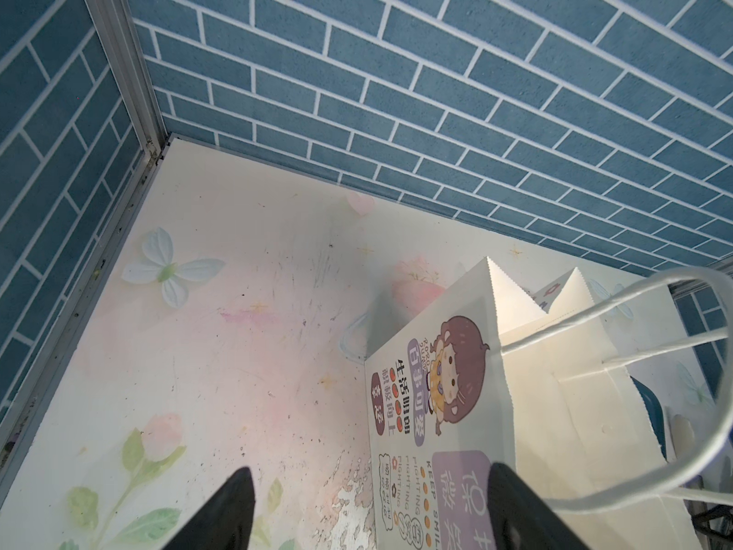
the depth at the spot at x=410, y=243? 575 mm
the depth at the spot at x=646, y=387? 584 mm
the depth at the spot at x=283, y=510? 335 mm
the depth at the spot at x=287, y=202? 533 mm
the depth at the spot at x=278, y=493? 342 mm
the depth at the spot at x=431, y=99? 468 mm
